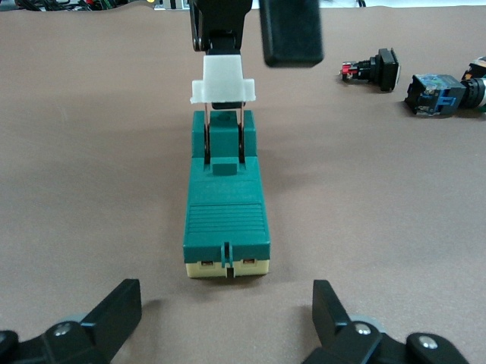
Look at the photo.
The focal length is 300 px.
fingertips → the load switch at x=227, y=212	1.9 in
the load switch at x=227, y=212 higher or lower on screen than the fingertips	higher
